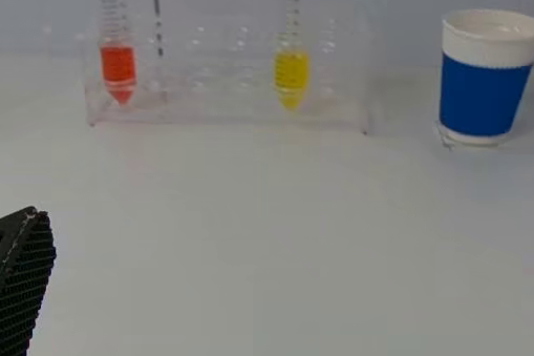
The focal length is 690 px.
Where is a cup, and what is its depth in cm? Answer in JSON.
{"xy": [492, 39], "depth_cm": 49.4}
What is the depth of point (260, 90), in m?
0.565
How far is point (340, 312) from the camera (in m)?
0.380
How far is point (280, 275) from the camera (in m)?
0.407
